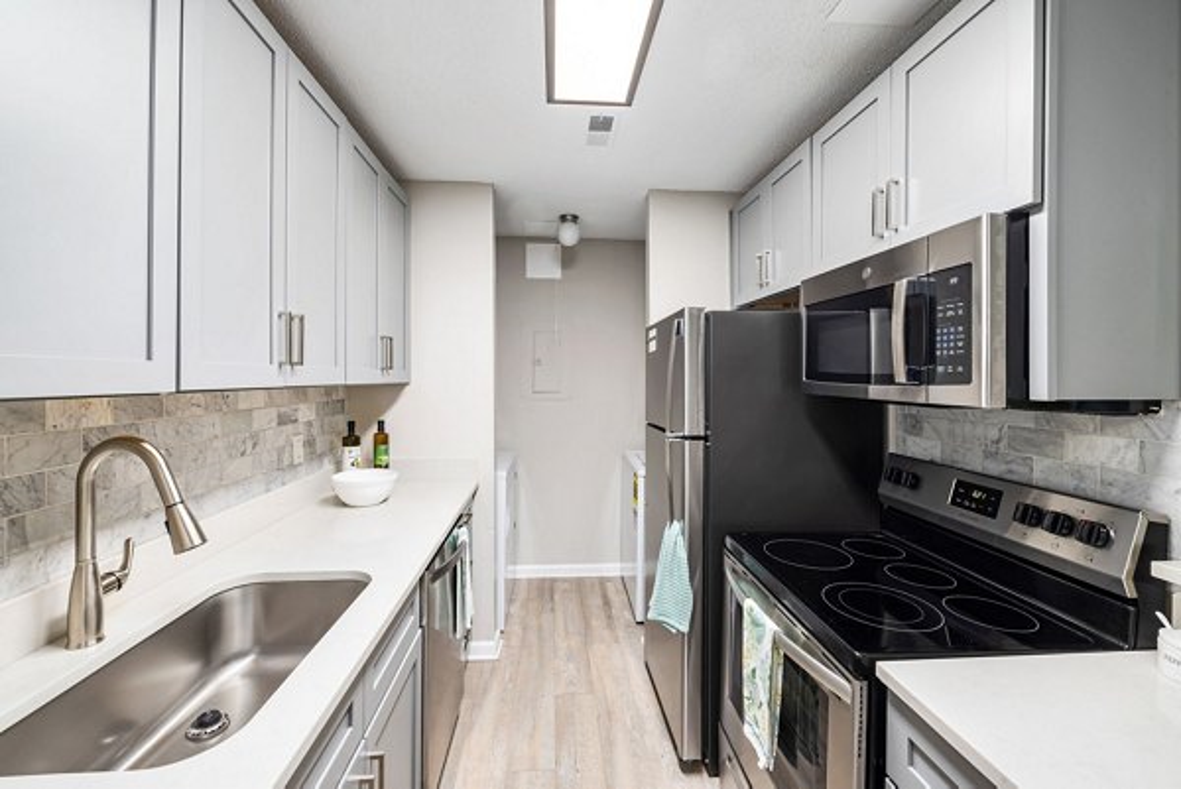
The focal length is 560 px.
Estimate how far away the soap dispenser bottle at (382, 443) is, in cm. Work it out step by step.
Opposite edges: (381, 418), (381, 468)
Real span: about 24.0 cm
Apparent span = 468 - 418 = 50 px
Distance = focal length * real span / apparent span = 560 * 24.0 / 50 = 268.8 cm
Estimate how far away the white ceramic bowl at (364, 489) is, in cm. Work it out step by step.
Opposite edges: (331, 484), (395, 484)
Real span: about 25.7 cm
Apparent span = 395 - 331 = 64 px
Distance = focal length * real span / apparent span = 560 * 25.7 / 64 = 224.9 cm
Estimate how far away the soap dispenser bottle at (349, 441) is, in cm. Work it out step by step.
Opposite edges: (351, 420), (351, 469)
Real span: about 22.6 cm
Apparent span = 469 - 420 = 49 px
Distance = focal length * real span / apparent span = 560 * 22.6 / 49 = 258.3 cm
